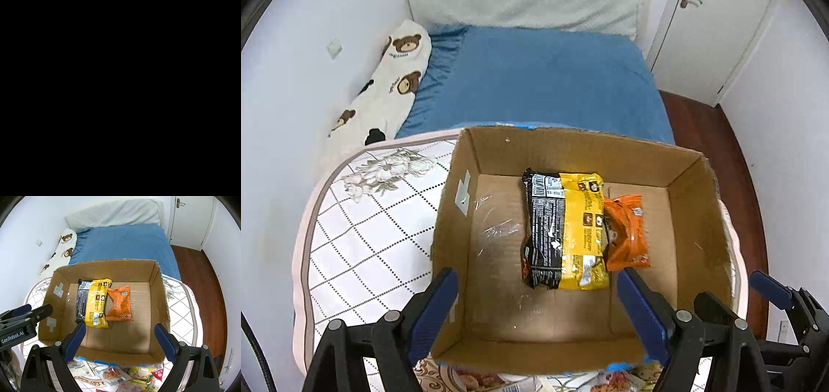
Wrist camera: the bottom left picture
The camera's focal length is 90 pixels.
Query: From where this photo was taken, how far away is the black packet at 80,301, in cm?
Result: 27.7 centimetres from the camera.
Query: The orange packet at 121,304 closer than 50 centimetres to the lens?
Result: yes
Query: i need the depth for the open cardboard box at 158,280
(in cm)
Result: Somewhere near 22.7 centimetres.
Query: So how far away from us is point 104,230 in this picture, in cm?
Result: 108.8 centimetres from the camera.
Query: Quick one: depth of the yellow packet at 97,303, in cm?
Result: 27.4 centimetres, roughly.
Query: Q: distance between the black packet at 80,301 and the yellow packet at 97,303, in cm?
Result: Looks like 5.7 centimetres.
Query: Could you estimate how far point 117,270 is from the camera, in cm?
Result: Approximately 27.4 centimetres.
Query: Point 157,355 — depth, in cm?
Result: Maybe 17.5 centimetres.
